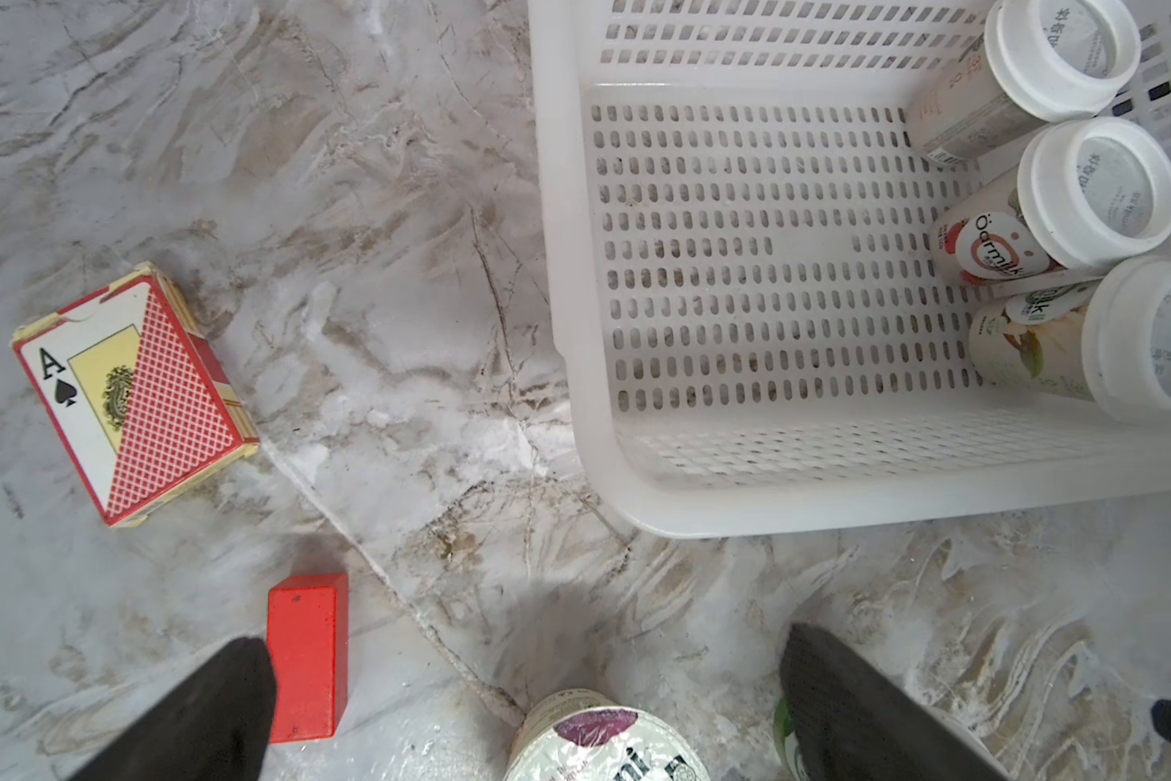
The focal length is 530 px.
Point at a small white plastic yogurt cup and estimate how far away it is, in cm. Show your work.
Pixel: (1052, 59)
Edge pixels: (994, 4), (1039, 126)
Span in the image = sqrt((1039 - 994)^2 + (126 - 4)^2) = 130 px
Physical span: about 6.0 cm
Distance from the camera = focal length * physical span / span in the image = 530 * 6.0 / 130 = 24.5 cm
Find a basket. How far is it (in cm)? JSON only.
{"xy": [752, 7], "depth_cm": 27.8}
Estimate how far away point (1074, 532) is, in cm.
31.0
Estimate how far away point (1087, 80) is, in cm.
23.9
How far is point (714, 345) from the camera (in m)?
0.29
